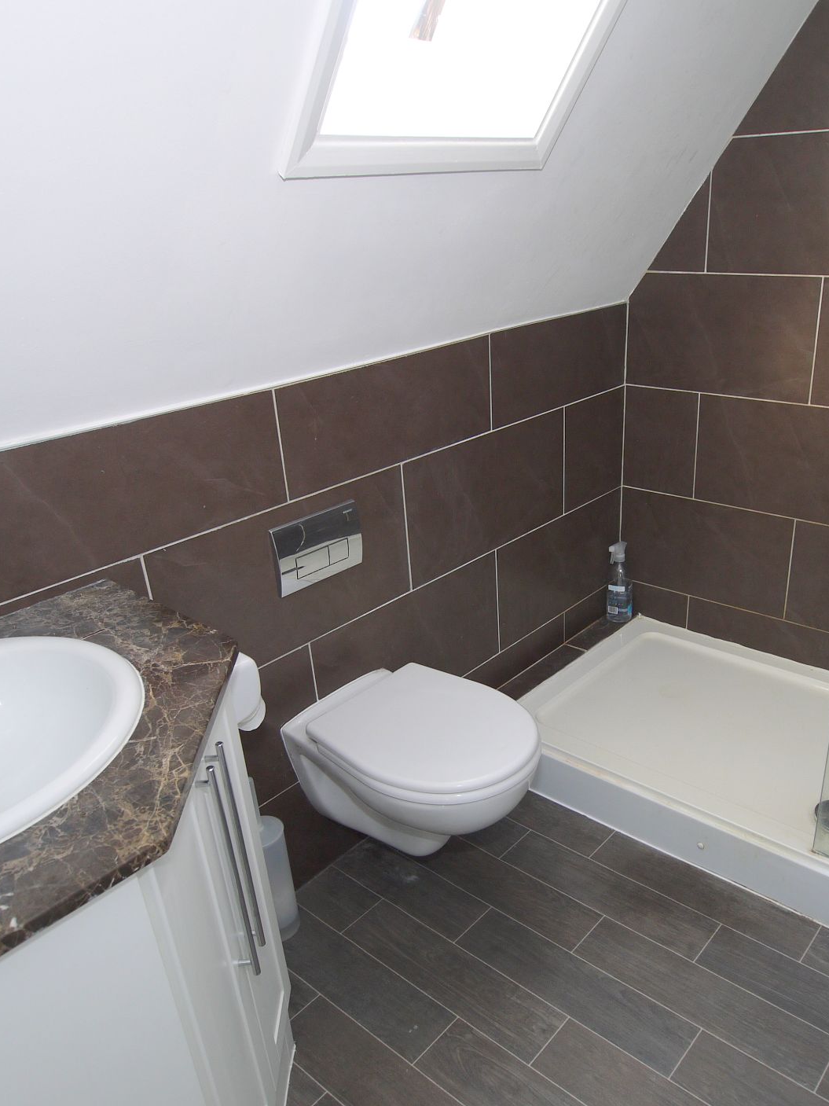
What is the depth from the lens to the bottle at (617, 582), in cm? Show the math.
Edges: (619, 541), (619, 623)
True size across the view ≈ 25.4 cm
Apparent size = 623 - 541 = 82 px
Focal length ≈ 840 px
Depth = focal length * true size / apparent size = 840 * 25.4 / 82 = 260.2 cm
